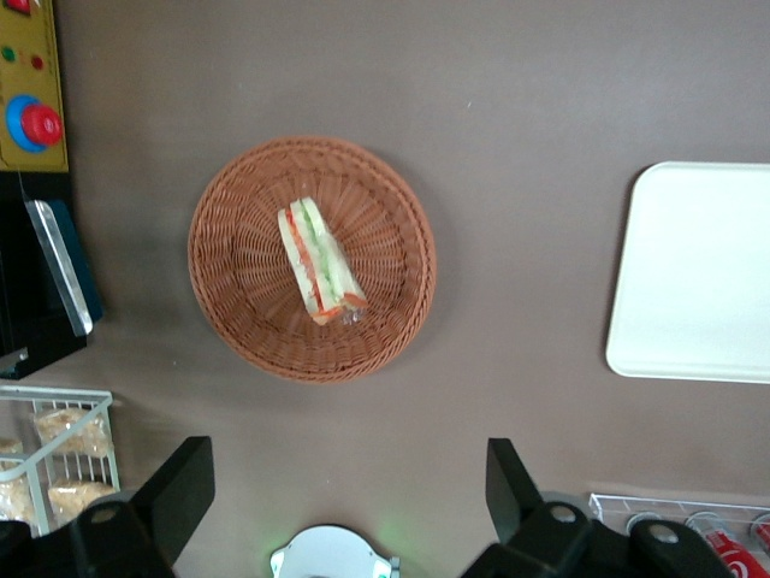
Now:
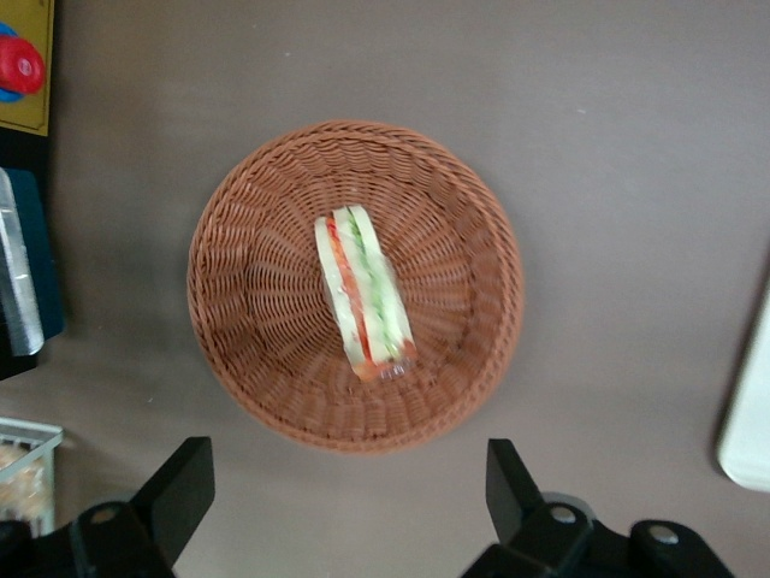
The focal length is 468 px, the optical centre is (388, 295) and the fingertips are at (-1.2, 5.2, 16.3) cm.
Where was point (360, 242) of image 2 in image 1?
[310, 226]
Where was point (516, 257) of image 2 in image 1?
[426, 224]
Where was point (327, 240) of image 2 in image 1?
[287, 226]
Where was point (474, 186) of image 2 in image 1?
[388, 175]
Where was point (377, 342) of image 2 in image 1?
[326, 297]
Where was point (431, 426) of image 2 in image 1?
[382, 355]
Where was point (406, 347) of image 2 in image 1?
[347, 298]
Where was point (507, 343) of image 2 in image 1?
[428, 288]
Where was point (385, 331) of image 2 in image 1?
[331, 289]
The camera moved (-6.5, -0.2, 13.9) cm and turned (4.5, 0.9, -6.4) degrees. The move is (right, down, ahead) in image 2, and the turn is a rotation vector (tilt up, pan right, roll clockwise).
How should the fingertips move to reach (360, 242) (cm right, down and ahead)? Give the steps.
In image 1: (310, 226)
Lens distortion: small
Corrected for the turn = (310, 226) rotated by (-4.5, -0.9, 6.4) degrees = (309, 254)
Shift in x = 309 − 360 = -51 px
Pixels from centre = 309 − 388 = -79 px
Depth = (focal length × move right − pixels from centre × move ahead) / shift = (468 × (-6.5) − (-79) × 13.9) / (-51) = (-3042 − (-1098.1)) / (-51) = -1943.9 / (-51) = 38.1 cm
Right of the camera = (x − centre x) × depth / focal length = (360 − 388) × 38.1 / 468 = -2.3 cm
Down from the camera = (y − centre y) × depth / focal length = (242 − 295) × 38.1 / 468 = -4.3 cm
Offset = (right, down, depth) − fingertips = (-2.3, -4.3, 38.1) − (-1.2, 5.2, 16.3) = (-1.1, -9.5, 21.8) cm
If I closed now, would that point be between the fingertips? no
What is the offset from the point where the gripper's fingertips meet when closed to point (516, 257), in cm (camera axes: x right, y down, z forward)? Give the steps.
In image 1: (426, 224)
Lens distortion: small
Corrected for the turn = (426, 224) rotated by (-4.5, -0.9, 6.4) degrees = (424, 265)
Shift in x = 424 − 516 = -92 px
Pixels from centre = 424 − 388 = 36 px
Depth = (focal length × move right − pixels from centre × move ahead) / shift = (468 × (-6.5) − 36 × 13.9) / (-92) = (-3042 − 500.4) / (-92) = -3542.4 / (-92) = 38.5 cm
Right of the camera = (x − centre x) × depth / focal length = (516 − 388) × 38.5 / 468 = 10.5 cm
Down from the camera = (y − centre y) × depth / focal length = (257 − 295) × 38.5 / 468 = -3.1 cm
Offset = (right, down, depth) − fingertips = (10.5, -3.1, 38.5) − (-1.2, 5.2, 16.3) = (11.7, -8.3, 22.2) cm
If I closed now, would that point be between the fingertips? no
